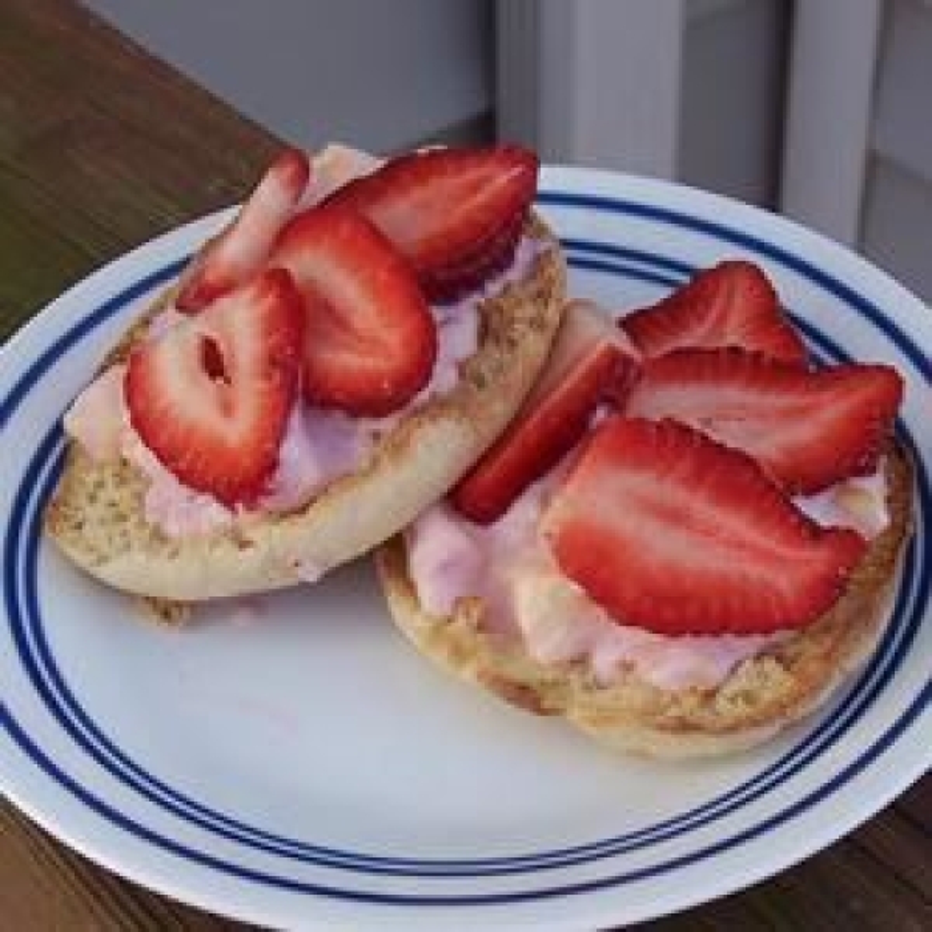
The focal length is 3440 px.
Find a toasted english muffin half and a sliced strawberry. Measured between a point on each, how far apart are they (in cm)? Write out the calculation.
Toasted english muffin half: pixel (657, 707), depth ~ 58.0 cm
Sliced strawberry: pixel (690, 536), depth ~ 58.4 cm
Gap in the image plane ~ 2.9 cm
Depth gap = 58.4 - 58.0 = 0.4 cm
Total distance = sqrt(gap in the image plane**2 + depth gap**2) = sqrt(2.9**2 + 0.4**2) = 2.9 cm
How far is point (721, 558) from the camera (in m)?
0.581
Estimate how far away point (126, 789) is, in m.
0.580
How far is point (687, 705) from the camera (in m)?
0.579
